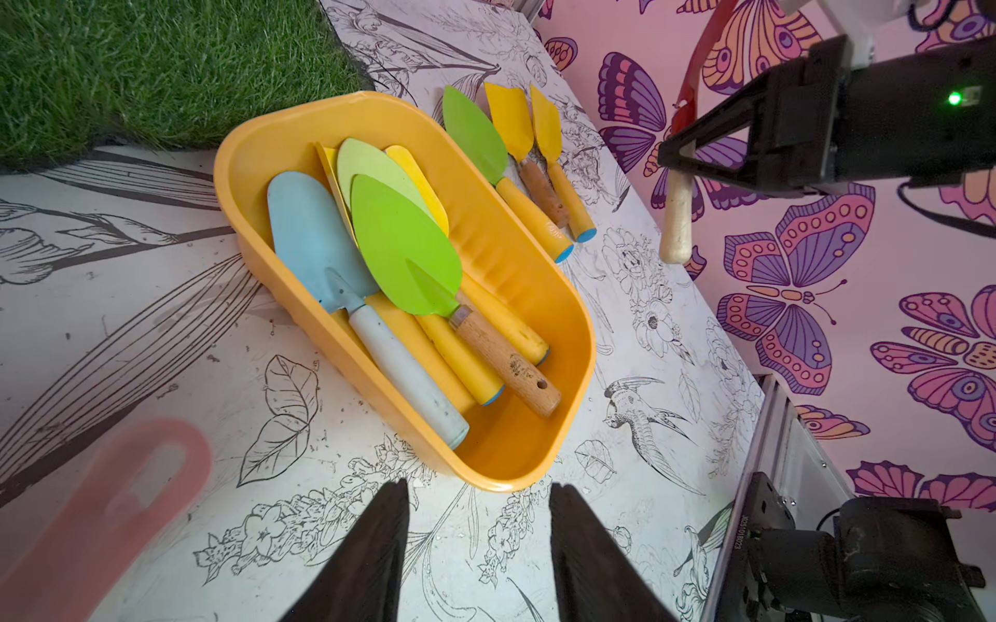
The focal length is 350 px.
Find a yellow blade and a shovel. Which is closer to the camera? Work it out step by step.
Yellow blade: pixel (506, 100), depth ≈ 41.8 cm
Shovel: pixel (313, 244), depth ≈ 21.9 cm
Compare the depths: 21.9 < 41.8
Closer: shovel
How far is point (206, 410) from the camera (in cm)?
18.3
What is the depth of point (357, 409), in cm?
22.1
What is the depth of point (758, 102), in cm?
20.2
